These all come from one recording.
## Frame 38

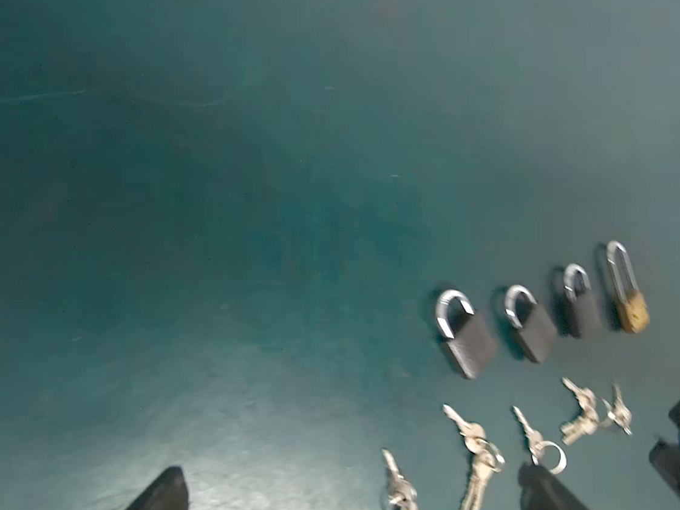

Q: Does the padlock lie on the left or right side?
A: right
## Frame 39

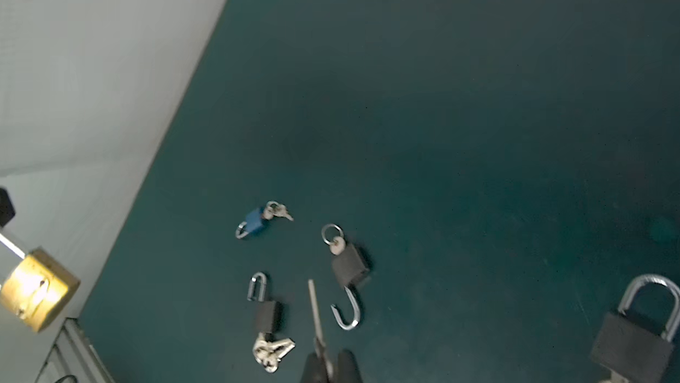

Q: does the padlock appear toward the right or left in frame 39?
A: right
